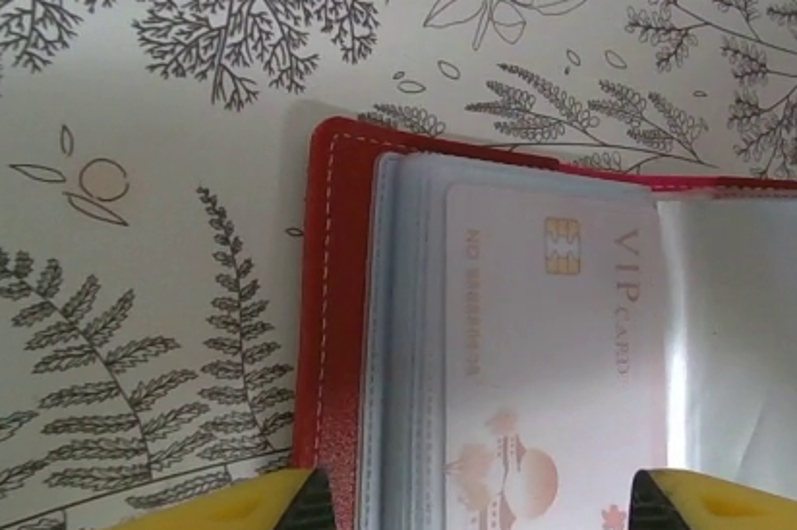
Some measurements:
From the fingertips, the distance to the floral card near (556, 279) comes to 7 cm.
